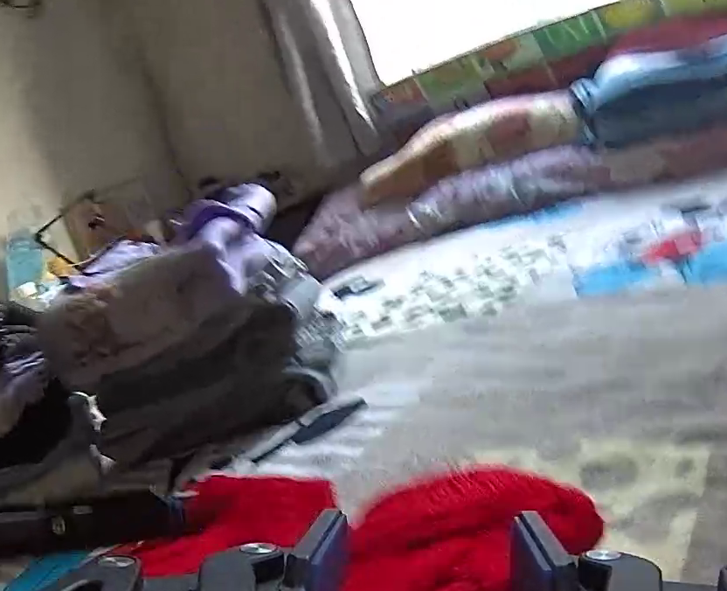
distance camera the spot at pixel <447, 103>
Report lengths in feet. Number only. 5.8
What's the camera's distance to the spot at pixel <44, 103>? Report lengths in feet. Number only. 6.9
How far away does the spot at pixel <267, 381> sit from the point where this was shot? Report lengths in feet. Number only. 1.9
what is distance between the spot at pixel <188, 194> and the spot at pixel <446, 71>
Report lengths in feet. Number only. 4.0
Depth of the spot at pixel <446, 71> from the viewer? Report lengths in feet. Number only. 5.7
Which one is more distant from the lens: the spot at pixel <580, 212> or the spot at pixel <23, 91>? spot at pixel <23, 91>
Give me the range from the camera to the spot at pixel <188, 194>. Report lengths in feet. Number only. 8.2
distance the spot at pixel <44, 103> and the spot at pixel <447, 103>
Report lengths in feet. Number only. 4.7
